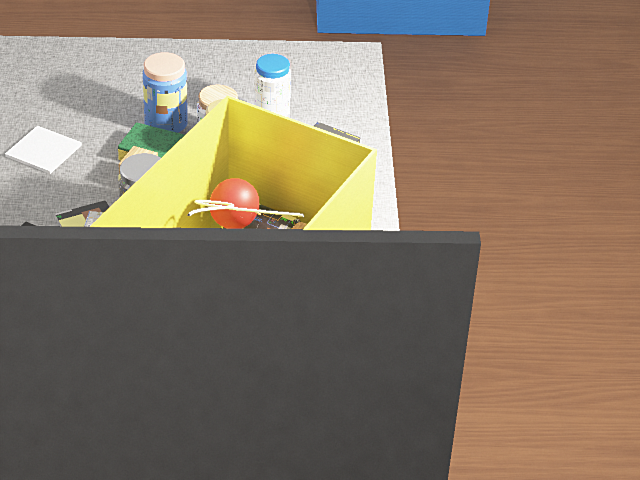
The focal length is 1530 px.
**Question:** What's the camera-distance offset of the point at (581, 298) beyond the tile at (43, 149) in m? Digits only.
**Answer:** 0.87

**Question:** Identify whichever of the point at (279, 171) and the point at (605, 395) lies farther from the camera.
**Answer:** point at (605, 395)

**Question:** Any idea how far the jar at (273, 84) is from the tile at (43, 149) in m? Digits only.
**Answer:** 0.40

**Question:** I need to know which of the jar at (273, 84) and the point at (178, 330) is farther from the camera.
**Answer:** jar at (273, 84)

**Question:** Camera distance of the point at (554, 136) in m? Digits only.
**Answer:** 3.90

